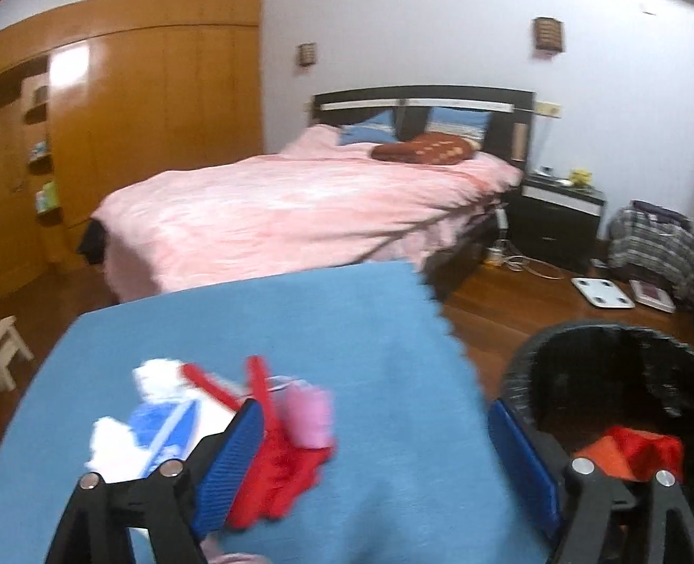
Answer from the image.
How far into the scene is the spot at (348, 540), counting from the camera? about 158 millimeters
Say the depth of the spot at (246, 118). about 3110 millimeters
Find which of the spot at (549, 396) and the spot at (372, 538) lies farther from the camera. the spot at (549, 396)
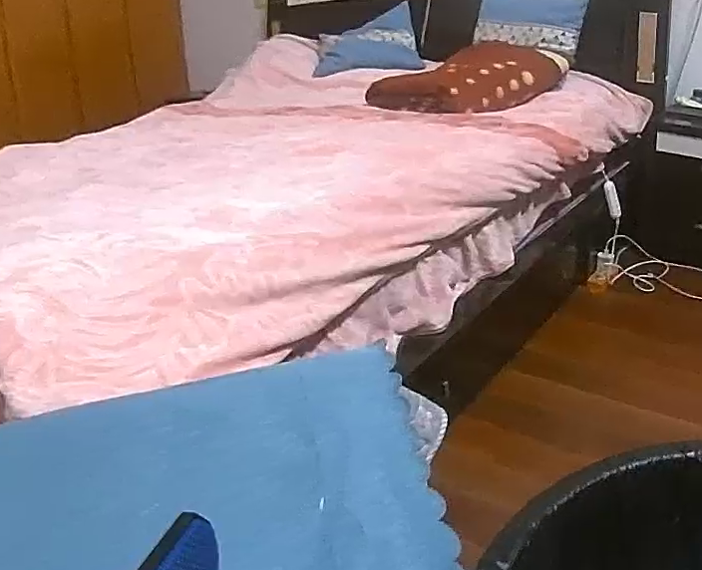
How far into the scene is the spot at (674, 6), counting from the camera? about 1746 millimeters
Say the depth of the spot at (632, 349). about 1383 millimeters
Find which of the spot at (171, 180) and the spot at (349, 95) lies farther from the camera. the spot at (349, 95)
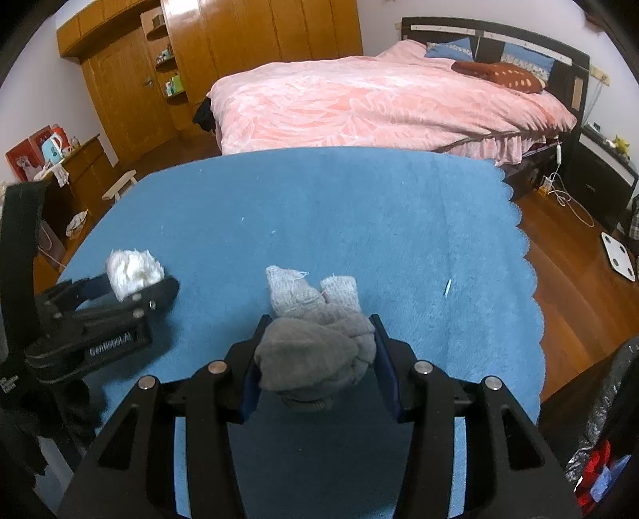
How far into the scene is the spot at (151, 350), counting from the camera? about 138 millimeters
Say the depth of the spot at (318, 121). about 416 millimeters
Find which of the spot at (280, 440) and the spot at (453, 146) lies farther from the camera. the spot at (453, 146)
